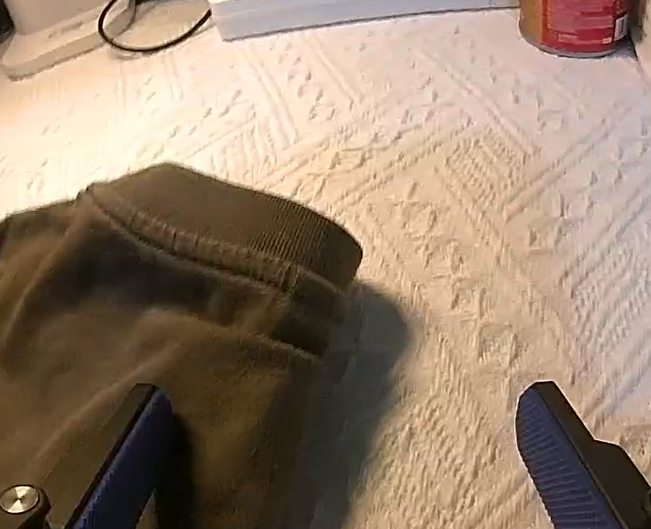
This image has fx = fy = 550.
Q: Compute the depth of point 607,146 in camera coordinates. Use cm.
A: 17.3 cm
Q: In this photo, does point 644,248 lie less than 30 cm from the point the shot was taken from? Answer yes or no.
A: Yes
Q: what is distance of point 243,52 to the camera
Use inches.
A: 10.5 in
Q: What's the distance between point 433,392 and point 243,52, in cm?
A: 20.5 cm
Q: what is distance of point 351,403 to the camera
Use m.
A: 0.139 m
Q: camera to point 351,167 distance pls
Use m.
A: 0.194 m
